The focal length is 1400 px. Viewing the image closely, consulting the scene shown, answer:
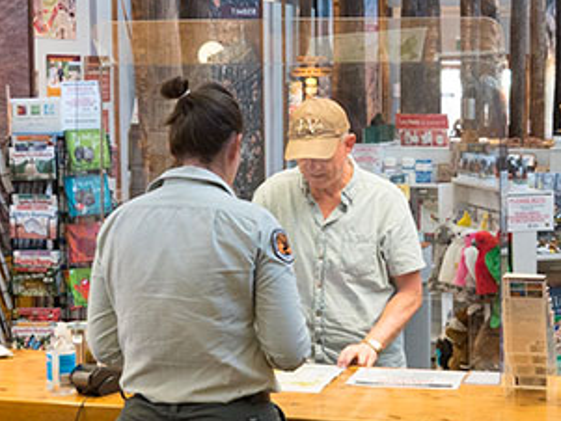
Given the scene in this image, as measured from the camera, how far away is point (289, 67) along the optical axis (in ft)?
21.4

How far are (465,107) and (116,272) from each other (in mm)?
3412

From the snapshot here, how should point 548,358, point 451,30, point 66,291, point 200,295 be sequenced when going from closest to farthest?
point 200,295
point 548,358
point 451,30
point 66,291

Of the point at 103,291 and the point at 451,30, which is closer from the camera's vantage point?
the point at 103,291

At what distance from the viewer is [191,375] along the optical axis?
3.34 metres

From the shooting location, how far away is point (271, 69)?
6554 mm

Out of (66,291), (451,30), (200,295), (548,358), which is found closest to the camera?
(200,295)

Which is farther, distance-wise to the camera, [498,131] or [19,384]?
[498,131]

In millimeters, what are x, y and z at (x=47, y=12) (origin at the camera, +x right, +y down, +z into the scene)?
(-1646, -1405, 10102)

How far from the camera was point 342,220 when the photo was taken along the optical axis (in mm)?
4682

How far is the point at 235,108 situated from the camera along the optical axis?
3.52 metres

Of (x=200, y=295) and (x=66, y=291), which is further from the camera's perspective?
(x=66, y=291)

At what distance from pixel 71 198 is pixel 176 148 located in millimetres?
4808

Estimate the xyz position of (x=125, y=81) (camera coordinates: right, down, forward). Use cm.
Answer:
(-73, -62, 676)

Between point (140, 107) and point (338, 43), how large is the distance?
1.07 metres

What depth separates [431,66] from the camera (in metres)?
6.48

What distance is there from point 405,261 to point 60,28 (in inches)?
240

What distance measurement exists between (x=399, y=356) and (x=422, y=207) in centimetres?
185

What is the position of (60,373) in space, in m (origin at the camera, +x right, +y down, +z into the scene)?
(-0.65, 0.48, 4.15)

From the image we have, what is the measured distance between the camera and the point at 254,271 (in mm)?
3363

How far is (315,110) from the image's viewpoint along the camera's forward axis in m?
4.57

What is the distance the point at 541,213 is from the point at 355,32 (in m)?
1.23

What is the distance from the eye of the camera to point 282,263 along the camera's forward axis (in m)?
3.39
